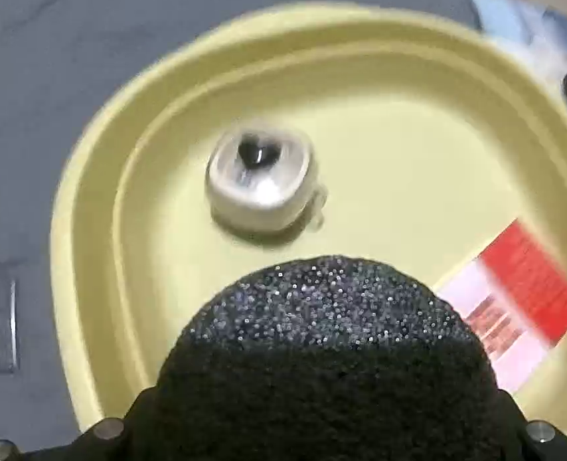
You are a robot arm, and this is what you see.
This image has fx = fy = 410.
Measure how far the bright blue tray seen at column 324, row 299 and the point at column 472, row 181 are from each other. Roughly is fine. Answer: no bright blue tray in view
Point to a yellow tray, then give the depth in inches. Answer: column 95, row 181, 6 in
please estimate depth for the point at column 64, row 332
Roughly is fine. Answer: 5 in
